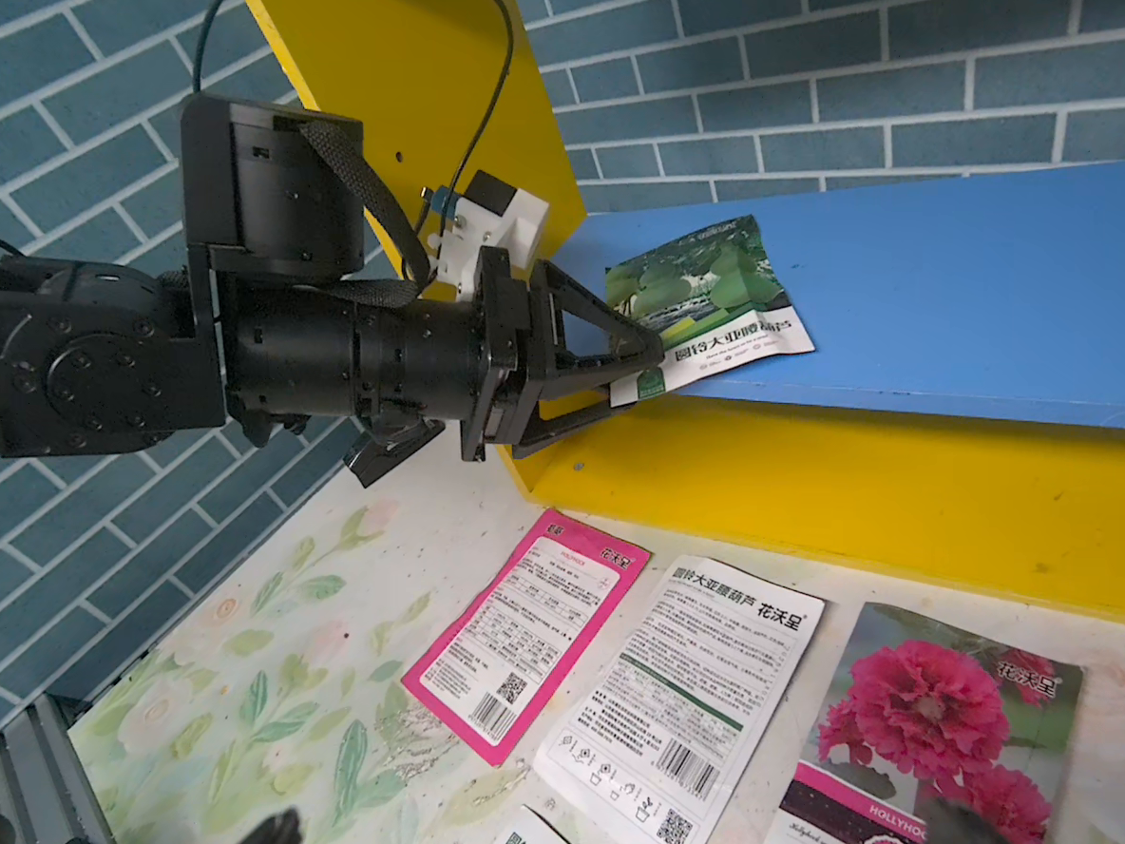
width across the white packet at (685, 696) = 10 centimetres
the white packet at (685, 696) to the blue board at (1060, 292) straight line = 29 centimetres
farther of the white packet at (685, 696) and the blue board = the white packet
the white packet at (685, 696) longest dimension = 18 centimetres
the crimson bloom/the seed bag farther from lens = the seed bag
longest side of the pink-edged packet at (524, 639) = 17 centimetres
